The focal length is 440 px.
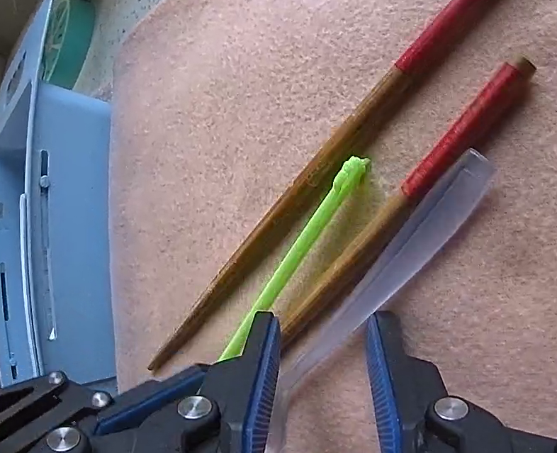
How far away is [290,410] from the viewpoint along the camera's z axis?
0.463 ft

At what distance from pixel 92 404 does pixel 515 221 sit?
0.522ft

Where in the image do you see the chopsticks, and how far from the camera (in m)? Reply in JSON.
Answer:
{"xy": [362, 122], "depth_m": 0.121}

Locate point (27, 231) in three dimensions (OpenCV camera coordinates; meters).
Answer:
(-0.134, 0.004, 0.205)

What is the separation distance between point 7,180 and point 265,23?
30.8 cm

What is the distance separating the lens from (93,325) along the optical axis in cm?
23.2

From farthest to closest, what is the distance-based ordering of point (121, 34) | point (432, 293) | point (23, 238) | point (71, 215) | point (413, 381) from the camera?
point (121, 34)
point (71, 215)
point (23, 238)
point (432, 293)
point (413, 381)

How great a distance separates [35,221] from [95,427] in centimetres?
12.0

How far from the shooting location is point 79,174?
0.238 metres

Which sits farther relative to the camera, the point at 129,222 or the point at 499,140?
the point at 129,222

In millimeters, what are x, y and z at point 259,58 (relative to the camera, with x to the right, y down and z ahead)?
(-8, -62, 154)

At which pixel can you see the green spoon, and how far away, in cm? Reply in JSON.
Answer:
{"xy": [298, 250], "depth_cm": 13.0}

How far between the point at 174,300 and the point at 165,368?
1.43 inches

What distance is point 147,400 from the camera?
149 mm

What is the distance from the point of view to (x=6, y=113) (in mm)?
289

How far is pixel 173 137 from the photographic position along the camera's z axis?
0.190 m

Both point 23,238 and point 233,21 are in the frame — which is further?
point 23,238

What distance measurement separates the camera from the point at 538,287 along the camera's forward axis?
89mm

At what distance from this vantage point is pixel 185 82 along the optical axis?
18.6 centimetres
